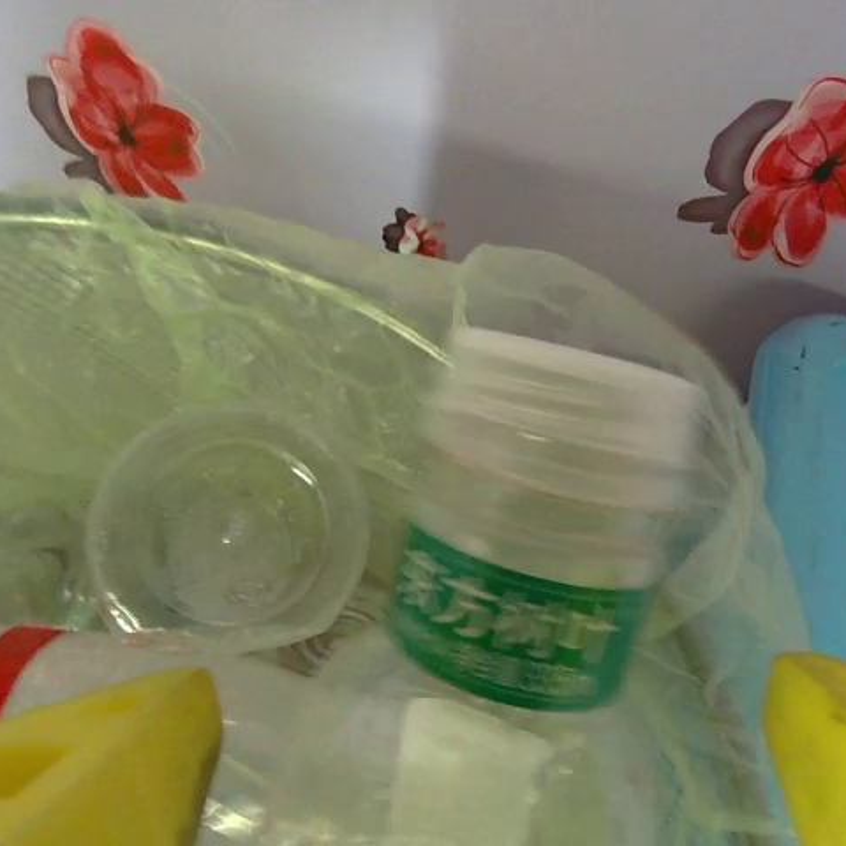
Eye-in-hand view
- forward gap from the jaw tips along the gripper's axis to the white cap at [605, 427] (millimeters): 41
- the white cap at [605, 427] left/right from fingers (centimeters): right 2.1
